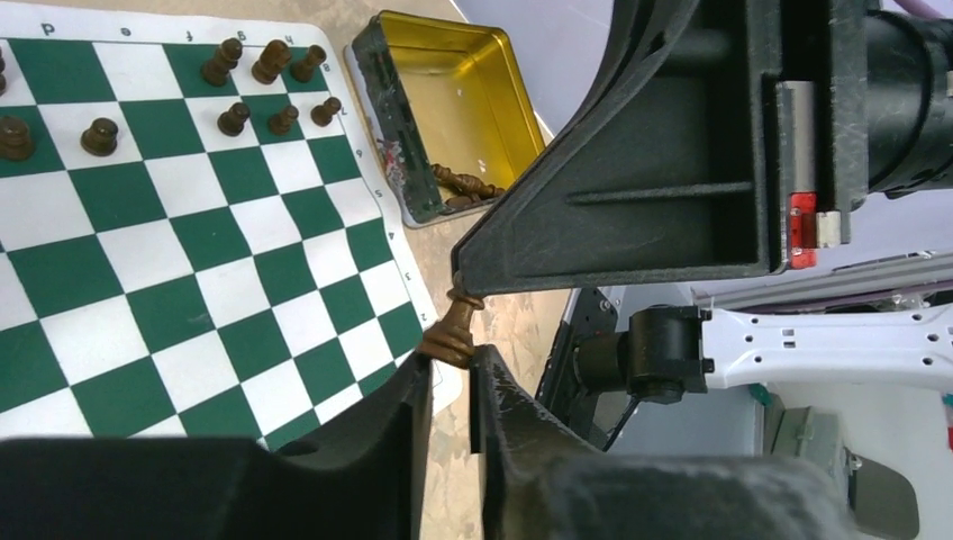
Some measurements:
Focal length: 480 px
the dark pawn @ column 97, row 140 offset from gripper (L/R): 20 centimeters to the left
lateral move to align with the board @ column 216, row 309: 16 centimeters to the left
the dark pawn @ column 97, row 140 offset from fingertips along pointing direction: 15 centimeters
